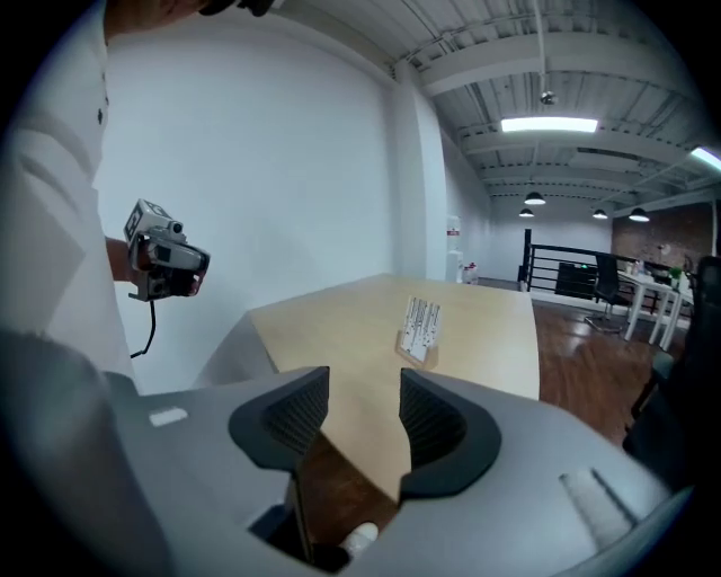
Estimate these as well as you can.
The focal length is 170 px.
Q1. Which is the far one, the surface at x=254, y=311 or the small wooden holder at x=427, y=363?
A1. The surface at x=254, y=311 is further away.

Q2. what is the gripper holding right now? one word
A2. nothing

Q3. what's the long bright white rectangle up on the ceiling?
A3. a ceiling light

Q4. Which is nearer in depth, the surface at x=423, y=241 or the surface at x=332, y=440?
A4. The surface at x=332, y=440 is closer to the camera.

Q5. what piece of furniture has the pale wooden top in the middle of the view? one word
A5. table

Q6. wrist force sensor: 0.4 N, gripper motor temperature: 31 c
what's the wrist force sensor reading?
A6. 0.4 N

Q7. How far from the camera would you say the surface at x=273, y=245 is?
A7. That's 31.4in.

